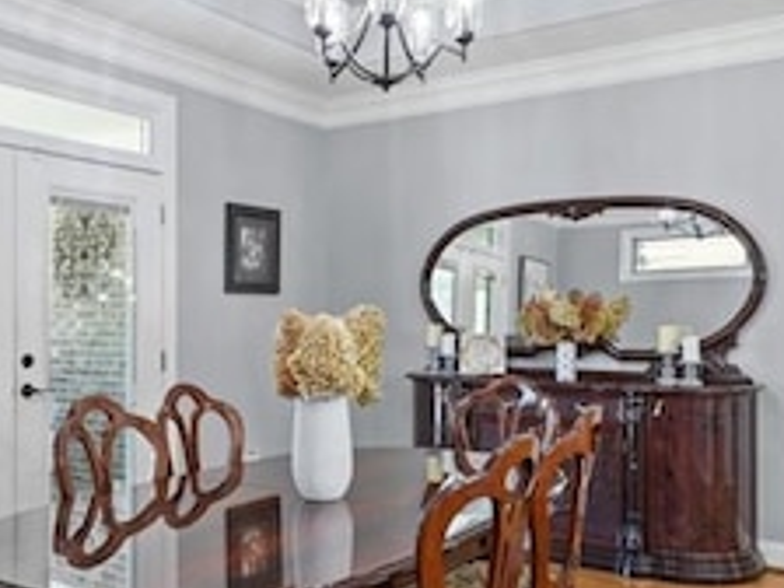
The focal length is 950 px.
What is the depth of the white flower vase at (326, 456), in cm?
244.5
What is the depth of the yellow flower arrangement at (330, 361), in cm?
231.1
